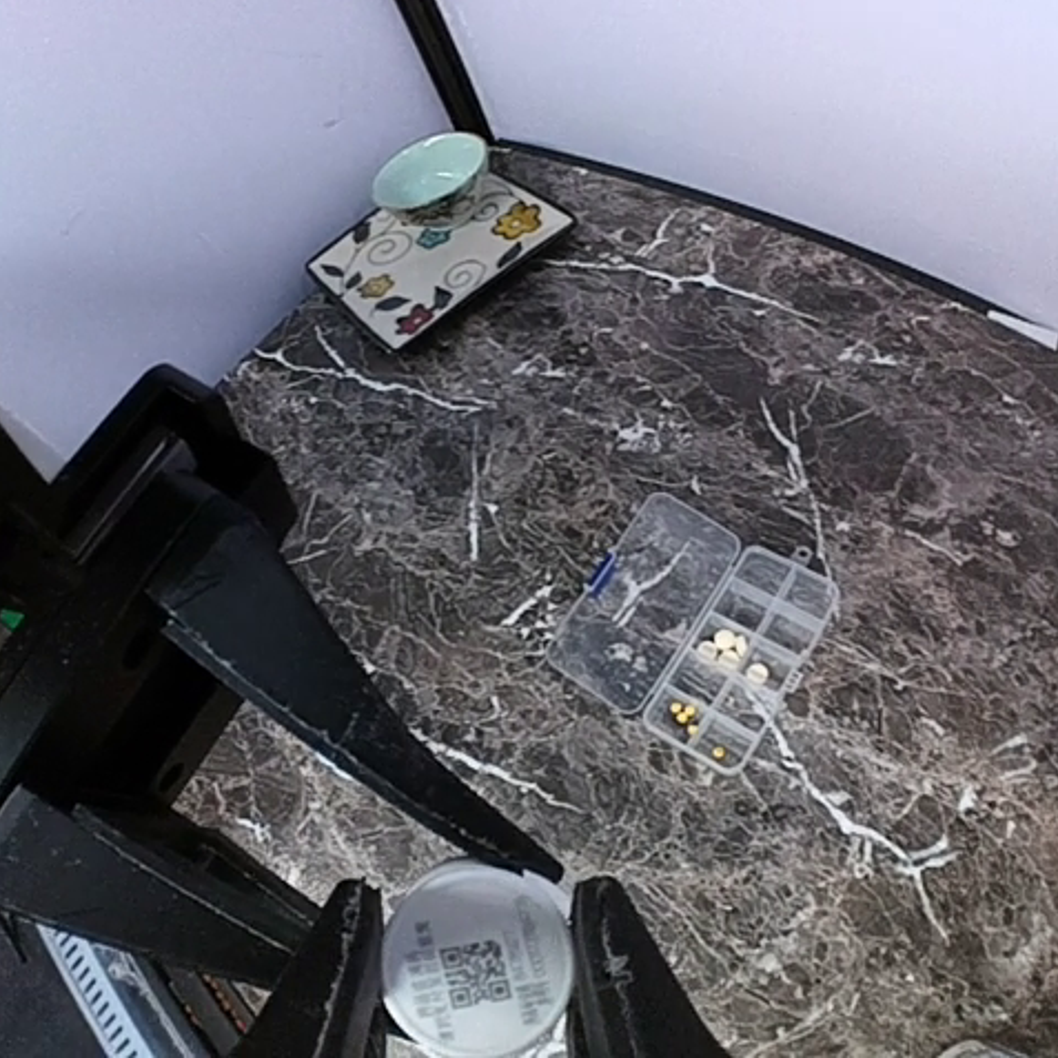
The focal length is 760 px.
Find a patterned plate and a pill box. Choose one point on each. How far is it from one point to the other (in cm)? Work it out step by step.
Patterned plate: at (398, 276), depth ≈ 69.2 cm
Pill box: at (679, 580), depth ≈ 45.9 cm
Difference in the image plane ≈ 33.5 cm
Depth difference = 69.2 − 45.9 = 23.3 cm
Total distance = √(difference in the image plane² + depth difference²) = √(33.5² + 23.3²) = 40.8 cm
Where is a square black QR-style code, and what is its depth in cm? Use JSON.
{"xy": [477, 979], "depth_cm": 8.2}
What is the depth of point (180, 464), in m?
0.120
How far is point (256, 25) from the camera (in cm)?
59.7
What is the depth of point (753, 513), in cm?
46.3
